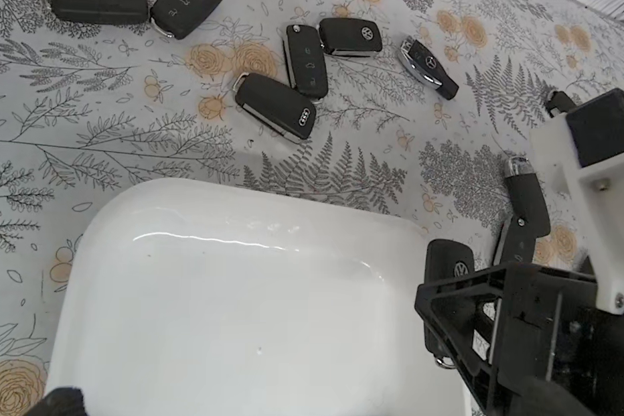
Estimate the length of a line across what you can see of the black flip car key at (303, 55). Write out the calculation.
True size ≈ 6.4 cm
Edges: (298, 25), (311, 98)
Size in pixels = √((311 − 298)² + (98 − 25)²) = 74 px
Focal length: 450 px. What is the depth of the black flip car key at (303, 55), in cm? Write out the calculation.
Depth = focal length × true size / size in pixels = 450 × 6.4 / 74 = 38.9 cm
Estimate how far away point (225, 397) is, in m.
0.286
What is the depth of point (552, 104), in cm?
53.9
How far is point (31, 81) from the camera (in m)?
0.303
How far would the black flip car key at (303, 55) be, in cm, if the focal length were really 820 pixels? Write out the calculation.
Depth = focal length × true size / size in pixels = 820 × 6.4 / 74 = 70.9 cm
